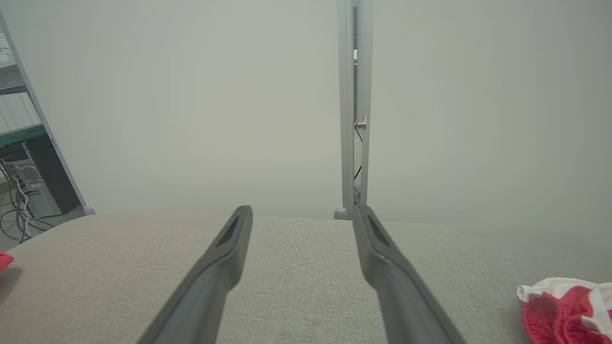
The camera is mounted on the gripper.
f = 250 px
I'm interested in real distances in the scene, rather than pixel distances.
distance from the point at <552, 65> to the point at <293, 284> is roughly 68.6cm
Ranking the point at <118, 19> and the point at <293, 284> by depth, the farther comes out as the point at <118, 19>.
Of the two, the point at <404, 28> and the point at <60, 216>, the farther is the point at <60, 216>.
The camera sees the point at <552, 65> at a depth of 53.2cm.
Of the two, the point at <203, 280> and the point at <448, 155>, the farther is the point at <448, 155>.
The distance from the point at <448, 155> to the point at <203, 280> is 69.6cm.
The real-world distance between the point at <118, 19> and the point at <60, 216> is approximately 143.7cm.
